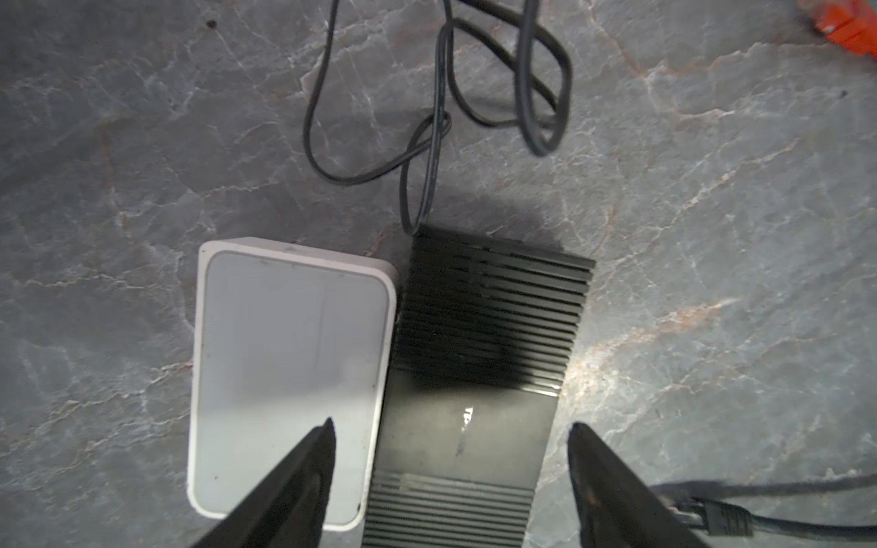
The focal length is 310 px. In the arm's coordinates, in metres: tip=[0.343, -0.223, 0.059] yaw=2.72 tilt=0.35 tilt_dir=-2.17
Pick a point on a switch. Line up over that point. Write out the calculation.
Switch: pixel (478, 327)
Where the gripper would land: (437, 406)
Offset right in the image ≈ 0.016 m
Offset up in the image ≈ 0.029 m
Image right, in the arm's axes = (cos(yaw), sin(yaw)) = (cos(2.72), sin(2.72)) = (-0.912, 0.409)
Image up, in the arm's axes = (-sin(yaw), cos(yaw)) = (-0.409, -0.912)
Move = offset right × image right + offset up × image up = 0.016 × (-0.912, 0.409) + 0.029 × (-0.409, -0.912) = (-0.026, -0.020) m
Target = tip + move = (0.343, -0.223) + (-0.026, -0.020) = (0.317, -0.243) m
Length of the move = √((-0.026)² + (-0.020)²) = 0.033 m
Already lined up (within 0.02 m)? 0.033 ≥ 0.02, so no
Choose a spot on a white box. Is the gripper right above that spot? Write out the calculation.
White box: pixel (284, 370)
Where the gripper would land: (437, 406)
Offset right in the image ≈ -0.056 m
Offset up in the image ≈ 0.013 m
Image right, in the arm's axes = (cos(yaw), sin(yaw)) = (cos(2.72), sin(2.72)) = (-0.912, 0.409)
Image up, in the arm's axes = (-sin(yaw), cos(yaw)) = (-0.409, -0.912)
Move = offset right × image right + offset up × image up = -0.056 × (-0.912, 0.409) + 0.013 × (-0.409, -0.912) = (0.046, -0.035) m
Target = tip + move = (0.343, -0.223) + (0.046, -0.035) = (0.389, -0.258) m
Length of the move = √(0.046² + (-0.035)²) = 0.058 m
Lined up (within 0.02 m)? 0.058 ≥ 0.02, so no
